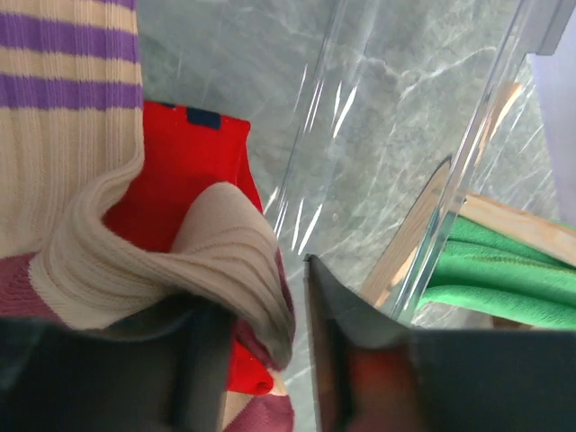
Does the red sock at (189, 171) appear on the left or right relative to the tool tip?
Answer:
left
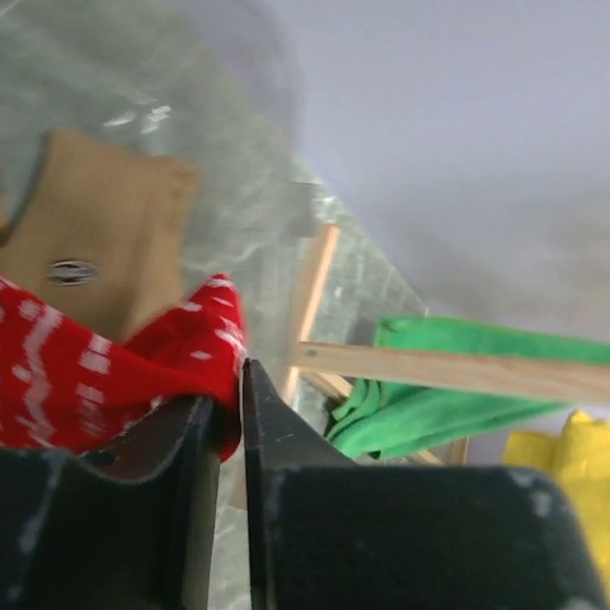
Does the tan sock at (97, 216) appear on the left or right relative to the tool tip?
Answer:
left
